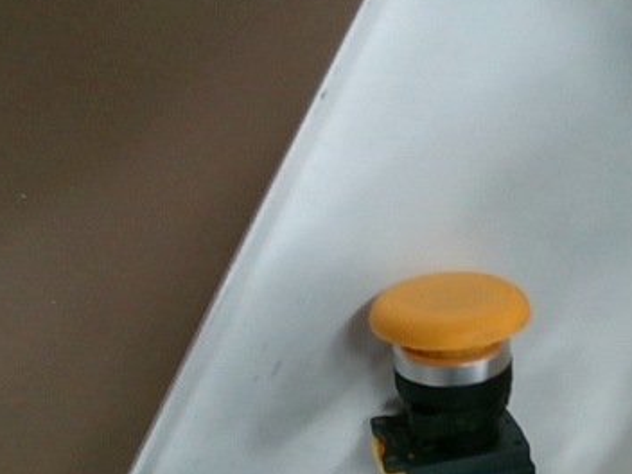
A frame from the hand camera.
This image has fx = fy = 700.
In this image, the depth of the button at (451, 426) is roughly 16.5 cm.
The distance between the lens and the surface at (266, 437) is 19.5 cm.
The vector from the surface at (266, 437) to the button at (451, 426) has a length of 5.6 cm.
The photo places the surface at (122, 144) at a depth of 38.7 cm.
